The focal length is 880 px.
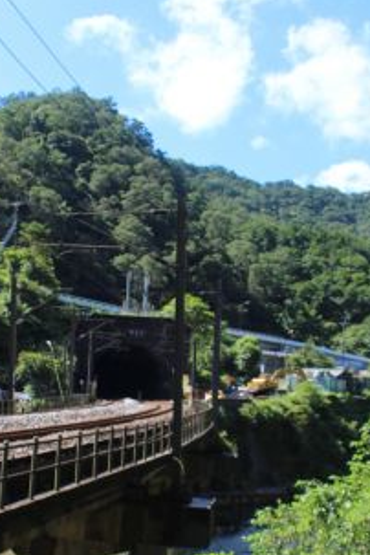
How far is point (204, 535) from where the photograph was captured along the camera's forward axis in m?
18.9

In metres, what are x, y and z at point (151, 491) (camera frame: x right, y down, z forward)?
(-0.76, 4.83, 19.61)

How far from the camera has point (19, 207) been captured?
28215 millimetres

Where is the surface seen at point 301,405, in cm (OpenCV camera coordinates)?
(846, 935, 6395)

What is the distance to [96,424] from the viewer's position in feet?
80.2

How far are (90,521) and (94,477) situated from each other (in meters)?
1.86

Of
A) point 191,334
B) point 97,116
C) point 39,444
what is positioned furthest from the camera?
point 97,116

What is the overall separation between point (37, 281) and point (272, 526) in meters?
60.4

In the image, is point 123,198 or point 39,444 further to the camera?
point 123,198

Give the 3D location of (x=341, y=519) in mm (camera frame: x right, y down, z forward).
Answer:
(2707, 4179, 15079)

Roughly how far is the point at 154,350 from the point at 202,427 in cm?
1862

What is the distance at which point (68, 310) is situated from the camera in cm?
6864

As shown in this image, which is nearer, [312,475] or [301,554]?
[301,554]

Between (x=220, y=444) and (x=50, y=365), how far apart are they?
21755mm

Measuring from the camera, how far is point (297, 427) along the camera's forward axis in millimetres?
61545

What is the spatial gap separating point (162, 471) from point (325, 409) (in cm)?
4710

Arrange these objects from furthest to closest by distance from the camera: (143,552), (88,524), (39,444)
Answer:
1. (143,552)
2. (88,524)
3. (39,444)

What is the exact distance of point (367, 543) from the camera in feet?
47.0

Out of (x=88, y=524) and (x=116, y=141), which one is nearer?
(x=88, y=524)

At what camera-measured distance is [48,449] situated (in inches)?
597

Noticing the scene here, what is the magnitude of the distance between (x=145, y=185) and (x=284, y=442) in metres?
20.7

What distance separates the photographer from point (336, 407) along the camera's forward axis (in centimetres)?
6818

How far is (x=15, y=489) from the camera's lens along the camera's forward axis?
1291 centimetres
